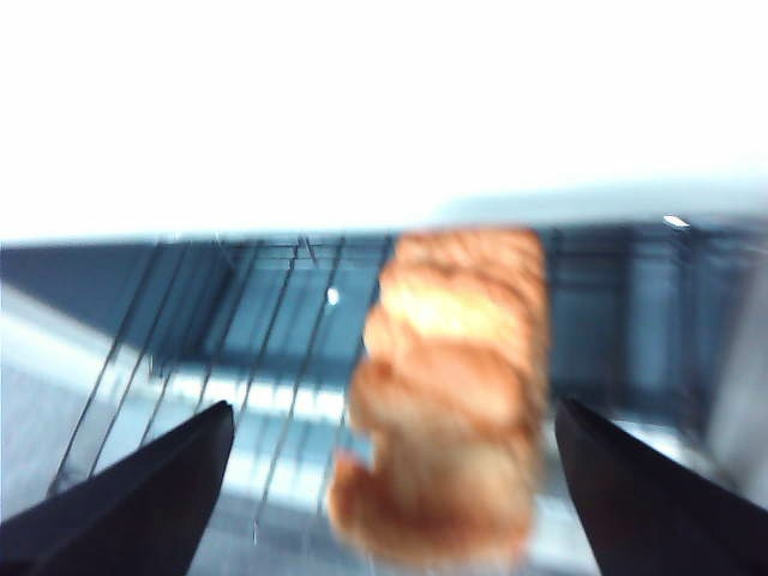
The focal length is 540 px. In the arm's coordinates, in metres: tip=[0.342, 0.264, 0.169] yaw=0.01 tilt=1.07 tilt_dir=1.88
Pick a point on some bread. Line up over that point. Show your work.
Bread: at (450, 396)
Where the gripper would land: (430, 442)
Gap right in the image ≈ 0.006 m
Gap up in the image ≈ 0.011 m
Image right, in the arm's axes = (cos(yaw), sin(yaw)) = (cos(0.01), sin(0.01)) = (1.000, 0.010)
Image up, in the arm's axes = (-sin(yaw), cos(yaw)) = (-0.010, 1.000)
Move = gap right · image right + gap up · image up = 0.006 · (1.000, 0.010) + 0.011 · (-0.010, 1.000) = (0.006, 0.011) m
Target = tip + move = (0.342, 0.264) + (0.006, 0.011) = (0.348, 0.275) m
Distance to move = √(0.006² + 0.011²) = 0.013 m
Already lined up (within 0.02 m)? 0.013 < 0.02, so yes
